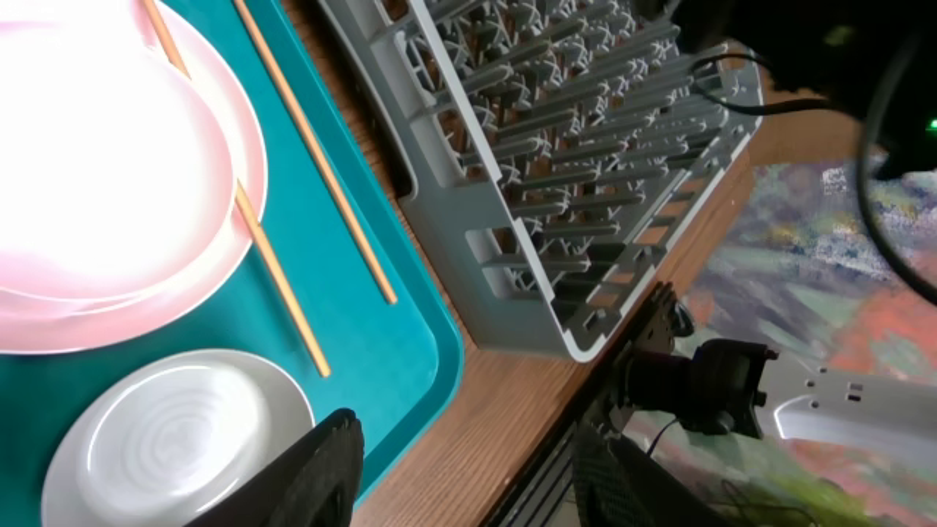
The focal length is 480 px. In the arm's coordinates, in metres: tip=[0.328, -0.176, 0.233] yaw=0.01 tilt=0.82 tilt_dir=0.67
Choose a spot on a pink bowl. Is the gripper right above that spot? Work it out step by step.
Pink bowl: at (119, 173)
Going straight down, the gripper lands at: (201, 321)
Offset right in the picture ≈ -0.041 m
Offset up in the picture ≈ 0.080 m
Picture right, in the arm's axes = (cos(yaw), sin(yaw)) = (cos(0.01), sin(0.01)) = (1.000, 0.010)
Picture up, in the arm's axes = (-sin(yaw), cos(yaw)) = (-0.010, 1.000)
Move = offset right · picture right + offset up · picture up = -0.041 · (1.000, 0.010) + 0.080 · (-0.010, 1.000) = (-0.042, 0.080) m
Target = tip + move = (0.328, -0.176) + (-0.042, 0.080) = (0.286, -0.096) m
Length of the move = √((-0.042)² + 0.080²) = 0.090 m
Lined up (within 0.02 m)? 0.090 ≥ 0.02, so no
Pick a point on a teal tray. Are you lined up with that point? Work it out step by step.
Teal tray: at (391, 344)
Going straight down, the gripper lands at: (201, 321)
Offset right in the picture ≈ 0.130 m
Offset up in the picture ≈ -0.026 m
Picture right, in the arm's axes = (cos(yaw), sin(yaw)) = (cos(0.01), sin(0.01)) = (1.000, 0.010)
Picture up, in the arm's axes = (-sin(yaw), cos(yaw)) = (-0.010, 1.000)
Move = offset right · picture right + offset up · picture up = 0.130 · (1.000, 0.010) + (-0.026) · (-0.010, 1.000) = (0.130, -0.025) m
Target = tip + move = (0.328, -0.176) + (0.130, -0.025) = (0.458, -0.201) m
Length of the move = √(0.130² + (-0.025)²) = 0.132 m
Lined up (within 0.02 m)? 0.132 ≥ 0.02, so no
